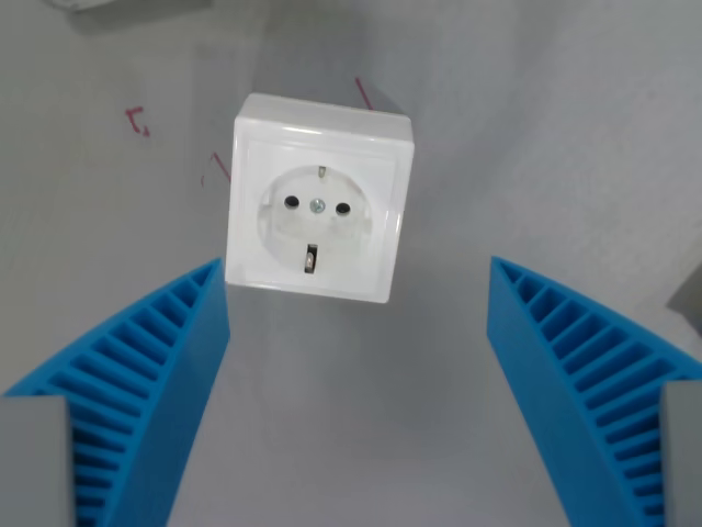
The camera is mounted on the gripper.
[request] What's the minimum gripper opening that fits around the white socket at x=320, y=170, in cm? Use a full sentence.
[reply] A grasp on the white socket at x=320, y=170 requires a jaw opening of about 5.9 centimetres.
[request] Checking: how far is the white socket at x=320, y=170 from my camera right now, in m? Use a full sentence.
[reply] Measured from the camera, the white socket at x=320, y=170 is 0.227 metres away.
